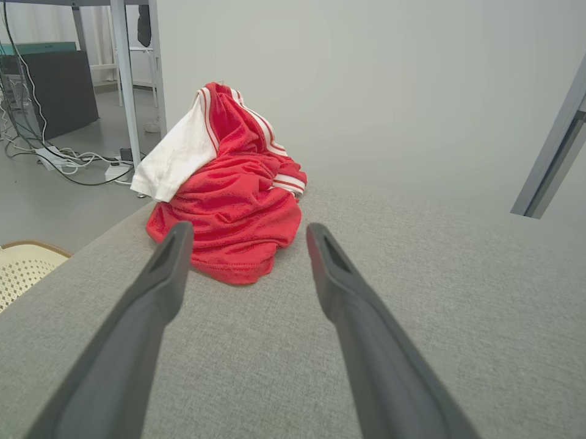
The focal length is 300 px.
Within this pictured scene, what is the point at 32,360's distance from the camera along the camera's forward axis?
20.4cm

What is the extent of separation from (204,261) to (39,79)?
1880 mm

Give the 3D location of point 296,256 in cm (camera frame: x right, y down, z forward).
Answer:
(0.3, 3.9, 31.5)

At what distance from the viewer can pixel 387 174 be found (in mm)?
802

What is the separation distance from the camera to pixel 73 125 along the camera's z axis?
5.569 feet

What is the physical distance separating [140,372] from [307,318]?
7.94 inches

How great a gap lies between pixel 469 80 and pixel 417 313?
601mm

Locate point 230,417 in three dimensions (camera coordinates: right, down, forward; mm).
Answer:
(-39, 126, 187)

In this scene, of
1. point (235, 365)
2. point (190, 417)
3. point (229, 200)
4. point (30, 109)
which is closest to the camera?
point (190, 417)

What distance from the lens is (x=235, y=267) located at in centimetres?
26.6

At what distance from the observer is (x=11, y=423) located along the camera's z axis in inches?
6.59

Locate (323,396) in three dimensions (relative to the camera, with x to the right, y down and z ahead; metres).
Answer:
(0.020, 0.118, 0.204)

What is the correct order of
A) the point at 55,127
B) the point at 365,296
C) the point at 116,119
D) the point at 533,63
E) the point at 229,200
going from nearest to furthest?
the point at 365,296
the point at 229,200
the point at 533,63
the point at 55,127
the point at 116,119

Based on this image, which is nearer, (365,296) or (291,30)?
(365,296)

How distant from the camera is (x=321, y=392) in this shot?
205mm

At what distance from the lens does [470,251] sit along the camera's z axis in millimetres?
352

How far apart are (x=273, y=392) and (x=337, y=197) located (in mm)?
302

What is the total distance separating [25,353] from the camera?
0.681ft

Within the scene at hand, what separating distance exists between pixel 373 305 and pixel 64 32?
303.6cm

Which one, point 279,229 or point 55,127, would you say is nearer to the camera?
point 279,229

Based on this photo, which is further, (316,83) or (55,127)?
(55,127)

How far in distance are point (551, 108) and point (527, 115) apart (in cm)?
4.1

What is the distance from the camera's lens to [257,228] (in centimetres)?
27.6
